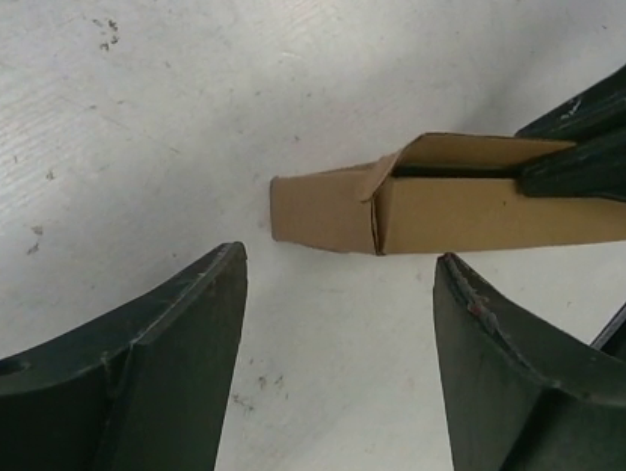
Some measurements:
Input: Camera distance of the surface at [133, 382]?
A: 82 mm
B: 45 mm
Output: A
Input: Which is farther out, the surface at [266, 166] or the surface at [528, 228]?
A: the surface at [528, 228]
B: the surface at [266, 166]
Output: B
Input: I want to know how far the surface at [103, 154] is from the camera.
A: 216 mm
B: 303 mm
C: 425 mm
Output: A
Input: the depth at the surface at [251, 438]?
A: 245 mm
B: 386 mm
C: 607 mm
Output: A
Input: distance from camera to the surface at [534, 135]?
A: 42 mm
B: 20 mm
C: 192 mm
D: 90 mm
Output: C
Input: Find the distance between the surface at [214, 40] and the camera.
A: 109 mm
B: 492 mm
C: 232 mm
Output: C
